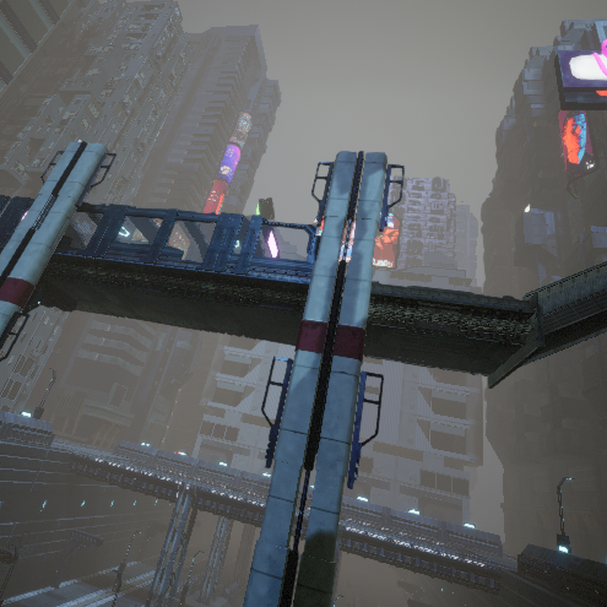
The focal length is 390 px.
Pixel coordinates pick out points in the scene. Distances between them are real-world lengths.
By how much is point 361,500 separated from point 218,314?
130 feet

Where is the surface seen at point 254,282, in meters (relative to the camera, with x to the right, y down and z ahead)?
(-2.04, -0.88, 15.76)

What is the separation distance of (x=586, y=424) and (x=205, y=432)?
2415 inches

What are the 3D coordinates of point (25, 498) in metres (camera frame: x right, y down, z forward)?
(-24.79, 17.22, 34.31)

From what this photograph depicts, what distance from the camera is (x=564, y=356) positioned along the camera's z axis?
178ft

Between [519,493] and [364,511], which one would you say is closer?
[364,511]

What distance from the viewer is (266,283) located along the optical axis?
15.7 meters

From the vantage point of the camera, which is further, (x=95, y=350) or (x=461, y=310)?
(x=95, y=350)

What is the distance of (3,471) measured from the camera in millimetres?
31316

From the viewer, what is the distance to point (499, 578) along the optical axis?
32245 mm

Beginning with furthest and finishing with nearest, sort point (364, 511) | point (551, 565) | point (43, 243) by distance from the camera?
point (364, 511), point (551, 565), point (43, 243)

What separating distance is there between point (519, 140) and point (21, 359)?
299 ft

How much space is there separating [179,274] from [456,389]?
7167cm

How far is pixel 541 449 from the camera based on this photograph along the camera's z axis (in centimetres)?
5527

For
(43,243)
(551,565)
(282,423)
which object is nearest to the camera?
(282,423)

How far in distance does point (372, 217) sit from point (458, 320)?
489 cm

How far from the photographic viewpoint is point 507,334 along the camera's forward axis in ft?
47.1

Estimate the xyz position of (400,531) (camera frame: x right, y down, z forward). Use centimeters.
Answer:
(1055, 2522, 4643)

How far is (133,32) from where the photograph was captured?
65.0m

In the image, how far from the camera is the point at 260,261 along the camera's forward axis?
16.3 metres

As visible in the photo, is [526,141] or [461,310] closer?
[461,310]

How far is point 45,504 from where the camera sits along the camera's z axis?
121 feet

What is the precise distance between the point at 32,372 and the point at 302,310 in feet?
170
